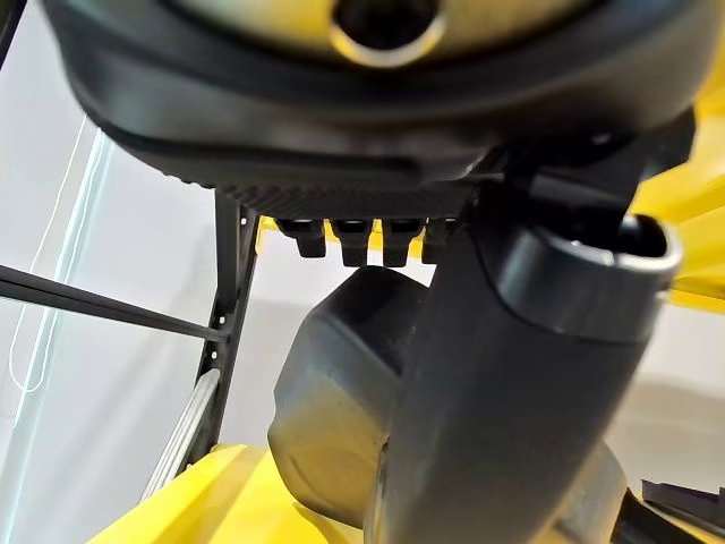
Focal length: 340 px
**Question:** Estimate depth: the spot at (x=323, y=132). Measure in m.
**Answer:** 0.051 metres

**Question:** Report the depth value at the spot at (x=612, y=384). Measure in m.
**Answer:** 0.057 metres

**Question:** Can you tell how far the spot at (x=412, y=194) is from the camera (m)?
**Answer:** 0.072 metres

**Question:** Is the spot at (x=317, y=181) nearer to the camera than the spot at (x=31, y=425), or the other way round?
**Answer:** The spot at (x=317, y=181)

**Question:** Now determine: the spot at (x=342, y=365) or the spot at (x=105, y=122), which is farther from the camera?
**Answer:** The spot at (x=342, y=365)

